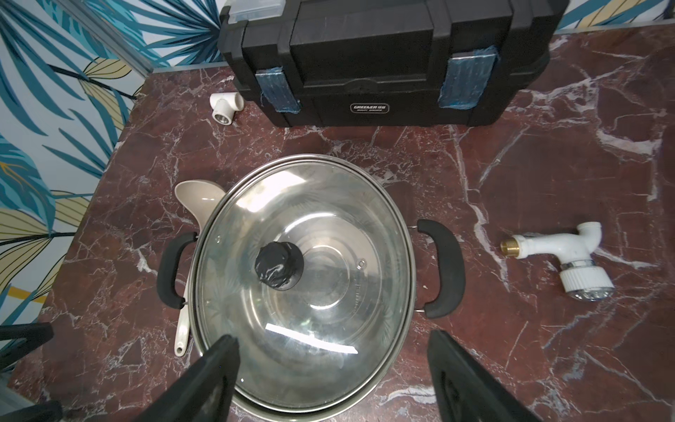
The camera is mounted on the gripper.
sideways move to the black knob at (280, 266) (mm; positive means right): -48
the black toolbox at (384, 55) lateral position vs fingertips (mm; use signs: + is right): 60
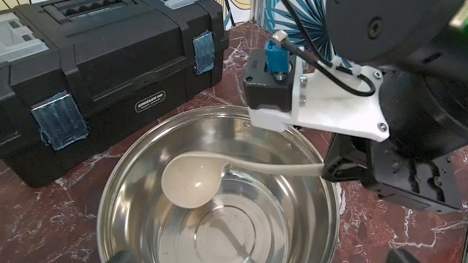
sideways move to the pot at (114, 203) (mm; count right as positive): -159
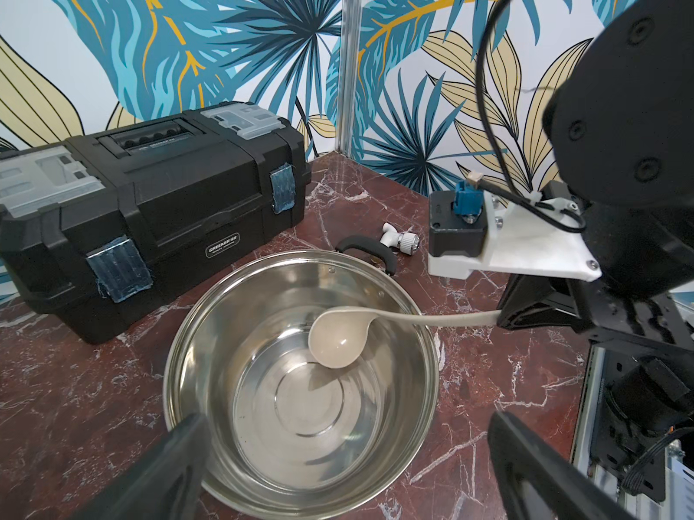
sideways move to the steel pot at (211, 360) (mm; count right as positive): -151
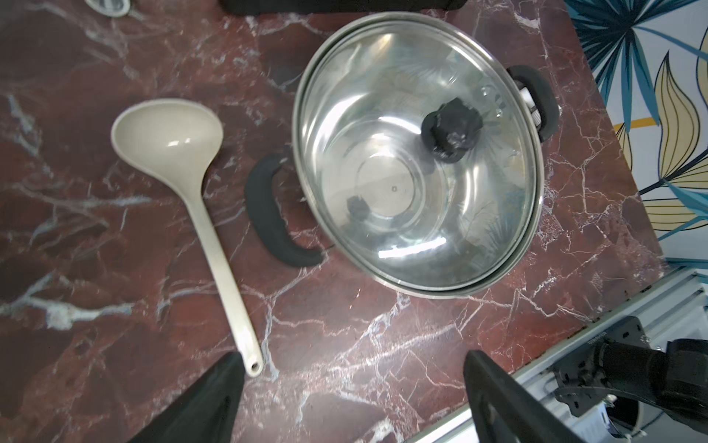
sideways move to the spoon at (214, 246) (mm; use signs: + is right): -148
